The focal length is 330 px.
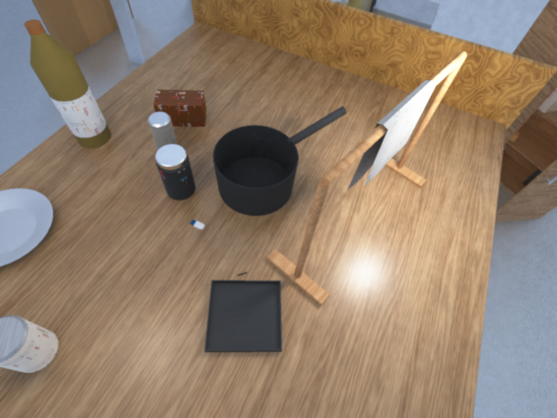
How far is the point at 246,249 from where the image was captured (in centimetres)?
75.6

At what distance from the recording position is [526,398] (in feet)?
4.283

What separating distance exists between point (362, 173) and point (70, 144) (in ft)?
2.567

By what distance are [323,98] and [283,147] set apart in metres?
0.338

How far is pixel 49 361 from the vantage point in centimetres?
59.5

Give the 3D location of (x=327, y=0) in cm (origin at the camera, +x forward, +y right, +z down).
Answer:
(103.2, 15.5, -65.8)

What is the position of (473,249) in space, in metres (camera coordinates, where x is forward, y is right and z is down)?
(0.797, 0.475, 0.097)

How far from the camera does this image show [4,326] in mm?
531

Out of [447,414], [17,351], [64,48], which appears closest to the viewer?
[17,351]

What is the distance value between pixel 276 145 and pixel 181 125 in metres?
0.305

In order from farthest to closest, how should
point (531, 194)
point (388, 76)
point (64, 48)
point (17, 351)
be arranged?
point (531, 194) > point (388, 76) > point (64, 48) > point (17, 351)

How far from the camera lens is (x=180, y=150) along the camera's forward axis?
0.734 m

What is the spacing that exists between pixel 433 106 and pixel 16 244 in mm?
975

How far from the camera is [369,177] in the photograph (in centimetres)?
59.6

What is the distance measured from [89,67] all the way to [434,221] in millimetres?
2458

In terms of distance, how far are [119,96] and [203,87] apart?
25.9 centimetres

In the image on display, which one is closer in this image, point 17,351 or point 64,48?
point 17,351

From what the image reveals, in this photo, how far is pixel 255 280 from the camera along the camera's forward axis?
705mm

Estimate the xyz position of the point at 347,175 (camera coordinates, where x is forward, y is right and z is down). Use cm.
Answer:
(90.0, 18.9, -9.3)

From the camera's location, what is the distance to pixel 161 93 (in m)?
0.919

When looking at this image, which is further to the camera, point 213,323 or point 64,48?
point 64,48

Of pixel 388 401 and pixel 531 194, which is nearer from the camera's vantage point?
pixel 388 401

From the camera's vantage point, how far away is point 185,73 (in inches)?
43.29
